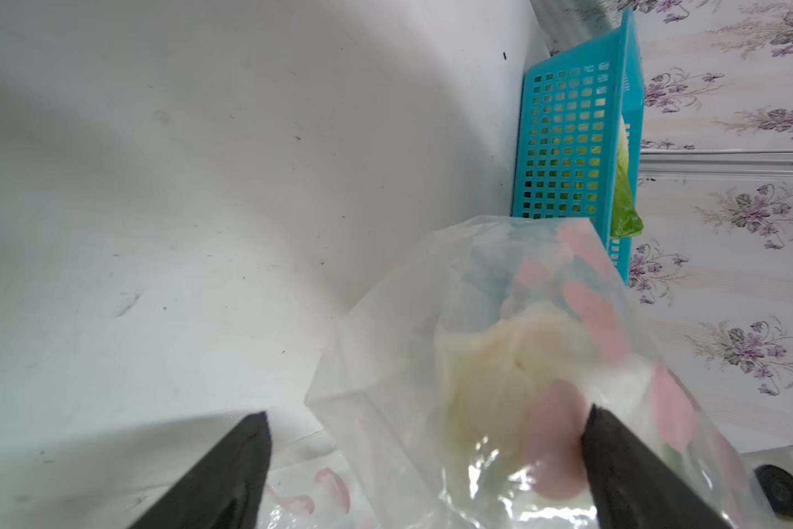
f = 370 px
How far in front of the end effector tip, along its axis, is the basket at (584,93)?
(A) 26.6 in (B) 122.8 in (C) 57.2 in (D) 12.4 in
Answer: D
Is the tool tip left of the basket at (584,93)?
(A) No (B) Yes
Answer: B
